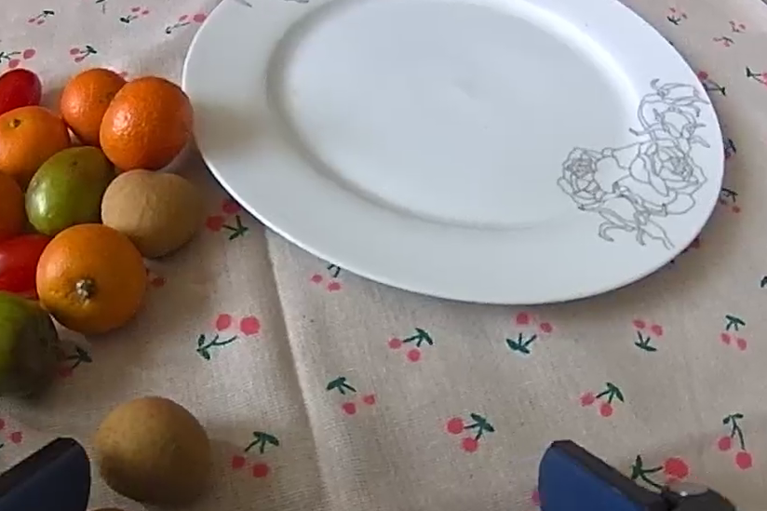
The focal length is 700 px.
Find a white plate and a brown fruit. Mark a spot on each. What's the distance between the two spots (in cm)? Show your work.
White plate: pixel (454, 121), depth: about 24.1 cm
Brown fruit: pixel (154, 457), depth: about 15.1 cm
Difference in the image plane: about 13.0 cm
Depth difference = 24.1 - 15.1 = 9.0 cm
Straight-line distance = sqrt(difference in the image plane^2 + depth difference^2) = sqrt(13.0^2 + 9.0^2) = 15.8 cm
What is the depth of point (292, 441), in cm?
17.4
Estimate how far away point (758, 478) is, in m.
0.162
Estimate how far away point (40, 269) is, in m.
0.182
